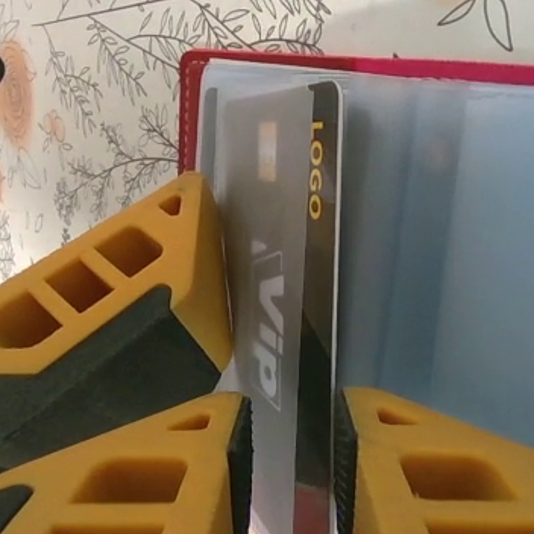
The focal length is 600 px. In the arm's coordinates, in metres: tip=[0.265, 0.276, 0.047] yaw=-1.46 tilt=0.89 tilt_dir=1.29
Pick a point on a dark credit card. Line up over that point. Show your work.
Dark credit card: at (288, 234)
Spot straight below the gripper: (410, 365)
Gap right in the picture ≈ -0.015 m
Gap up in the picture ≈ 0.025 m
Picture right, in the arm's axes = (cos(yaw), sin(yaw)) = (cos(-1.46), sin(-1.46)) = (0.111, -0.994)
Picture up, in the arm's axes = (-sin(yaw), cos(yaw)) = (0.994, 0.111)
Move = gap right × picture right + gap up × picture up = -0.015 × (0.111, -0.994) + 0.025 × (0.994, 0.111) = (0.023, 0.018) m
New position = tip + move = (0.265, 0.276) + (0.023, 0.018) = (0.288, 0.294) m
Length of the move = √(0.023² + 0.018²) = 0.029 m
Lined up to begin with (within 0.02 m)? 0.029 ≥ 0.02, so no
